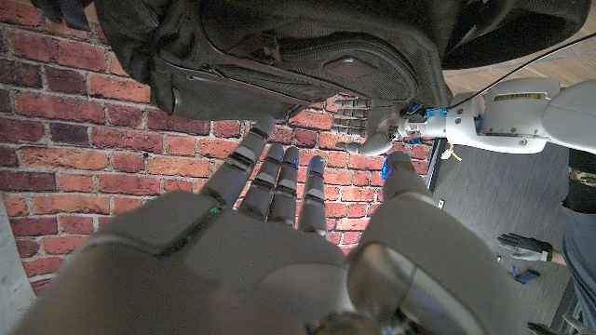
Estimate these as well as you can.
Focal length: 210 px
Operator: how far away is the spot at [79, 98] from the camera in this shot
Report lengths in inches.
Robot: Close to 24.3 inches.
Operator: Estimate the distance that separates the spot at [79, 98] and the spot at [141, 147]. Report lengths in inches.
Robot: Roughly 7.7 inches.
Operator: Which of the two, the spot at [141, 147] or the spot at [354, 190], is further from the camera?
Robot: I'd go with the spot at [354, 190].
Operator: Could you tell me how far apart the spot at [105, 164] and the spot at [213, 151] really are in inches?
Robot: My estimate is 12.9 inches.
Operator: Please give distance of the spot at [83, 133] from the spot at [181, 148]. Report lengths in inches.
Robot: It comes to 10.6 inches.
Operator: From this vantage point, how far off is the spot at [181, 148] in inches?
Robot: 28.0 inches, roughly.
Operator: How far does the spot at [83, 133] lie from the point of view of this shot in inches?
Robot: Around 25.0 inches.
